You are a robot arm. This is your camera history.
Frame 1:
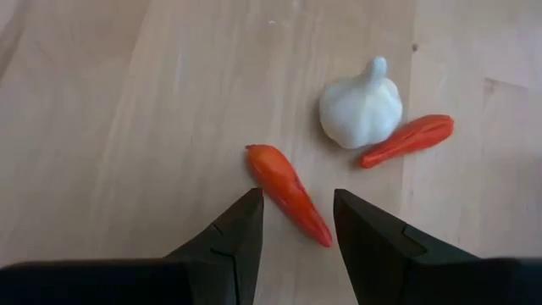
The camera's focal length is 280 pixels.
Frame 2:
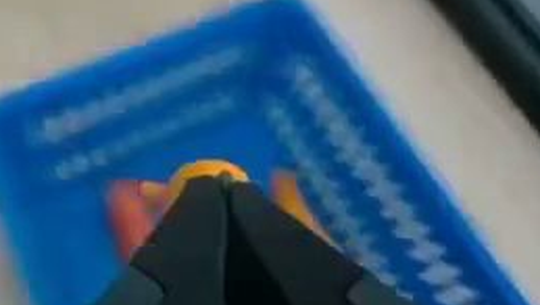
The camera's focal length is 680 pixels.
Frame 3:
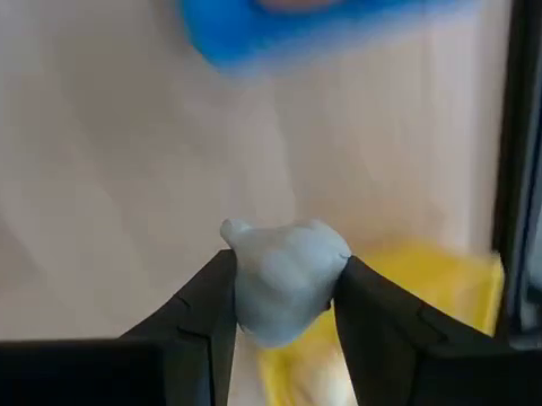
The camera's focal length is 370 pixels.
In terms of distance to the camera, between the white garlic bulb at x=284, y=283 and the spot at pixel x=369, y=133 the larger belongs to the spot at pixel x=369, y=133.
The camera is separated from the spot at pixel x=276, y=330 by 95 mm.
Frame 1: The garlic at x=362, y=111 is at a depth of 113 mm.
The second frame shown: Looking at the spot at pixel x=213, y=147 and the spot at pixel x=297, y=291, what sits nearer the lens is the spot at pixel x=297, y=291.
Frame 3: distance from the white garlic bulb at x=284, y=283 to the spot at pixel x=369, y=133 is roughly 154 mm
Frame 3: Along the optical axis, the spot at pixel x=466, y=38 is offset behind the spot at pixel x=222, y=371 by 146 mm.
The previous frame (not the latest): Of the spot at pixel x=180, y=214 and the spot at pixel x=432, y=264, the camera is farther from the spot at pixel x=432, y=264.
